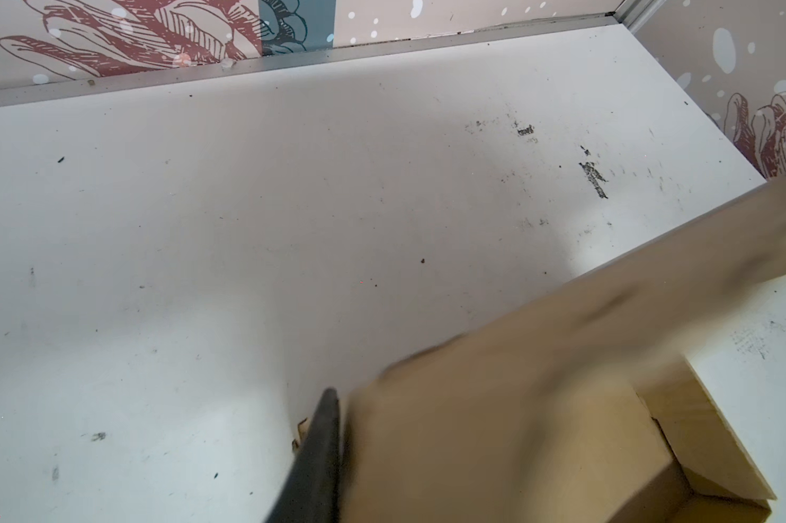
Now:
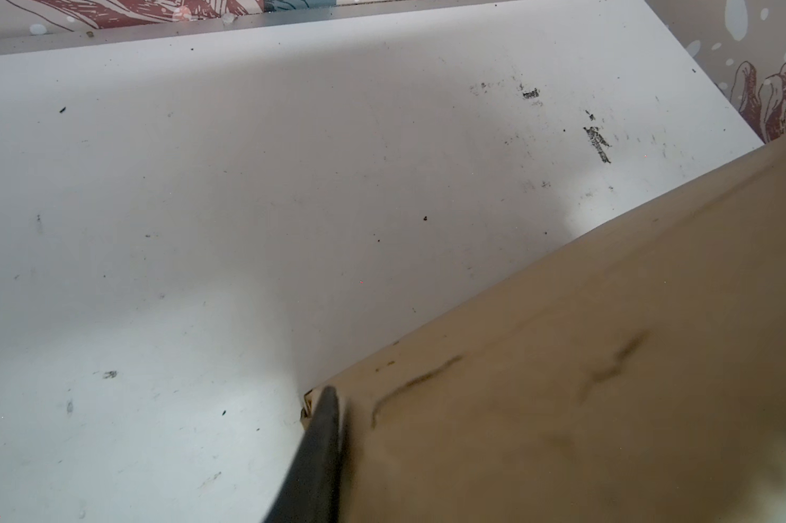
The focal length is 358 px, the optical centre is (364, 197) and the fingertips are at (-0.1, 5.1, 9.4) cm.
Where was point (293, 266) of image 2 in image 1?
[287, 312]
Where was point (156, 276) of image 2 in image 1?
[148, 328]
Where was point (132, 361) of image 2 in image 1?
[121, 421]
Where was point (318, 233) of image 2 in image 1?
[314, 278]
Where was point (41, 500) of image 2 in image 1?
out of view
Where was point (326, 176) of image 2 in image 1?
[323, 220]
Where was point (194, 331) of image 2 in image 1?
[185, 384]
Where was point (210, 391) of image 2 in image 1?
[202, 452]
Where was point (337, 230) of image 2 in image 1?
[333, 275]
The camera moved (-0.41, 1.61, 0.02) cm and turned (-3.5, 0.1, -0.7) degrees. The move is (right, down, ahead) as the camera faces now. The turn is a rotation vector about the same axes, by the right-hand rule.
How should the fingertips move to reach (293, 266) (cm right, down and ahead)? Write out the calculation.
In image 1: (287, 312)
Lens distortion: small, but non-square pixels can throw off triangulation
Depth by eye ≈ 27.6 cm
Right of the camera ≈ -5.5 cm
Down from the camera ≈ 4.9 cm
From the fingertips = (right, down, depth) − fingertips = (-5.5, 4.9, 27.6) − (-0.1, 5.1, 9.4) = (-5.4, -0.2, 18.2) cm
If I closed now, would that point be between the fingertips? no
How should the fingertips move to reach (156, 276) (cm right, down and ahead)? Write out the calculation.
In image 1: (148, 328)
Lens distortion: small, but non-square pixels can throw off triangulation
Depth by eye ≈ 25.1 cm
Right of the camera ≈ -14.6 cm
Down from the camera ≈ 5.2 cm
From the fingertips = (right, down, depth) − fingertips = (-14.6, 5.2, 25.1) − (-0.1, 5.1, 9.4) = (-14.5, 0.1, 15.7) cm
If I closed now, would that point be between the fingertips? no
